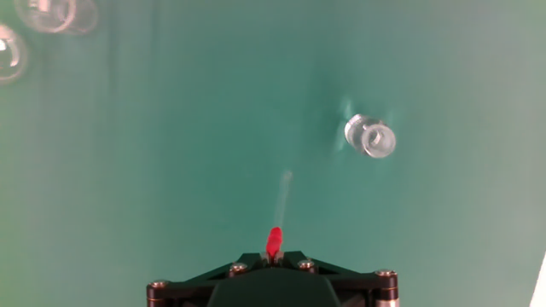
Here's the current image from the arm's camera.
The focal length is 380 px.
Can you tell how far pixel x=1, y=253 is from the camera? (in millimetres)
around 565 mm

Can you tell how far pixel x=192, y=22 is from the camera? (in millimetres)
around 502 mm

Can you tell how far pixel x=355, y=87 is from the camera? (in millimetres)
around 507 mm

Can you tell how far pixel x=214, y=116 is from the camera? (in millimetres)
around 520 mm

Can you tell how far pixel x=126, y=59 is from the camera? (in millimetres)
around 513 mm

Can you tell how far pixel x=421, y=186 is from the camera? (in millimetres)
around 523 mm

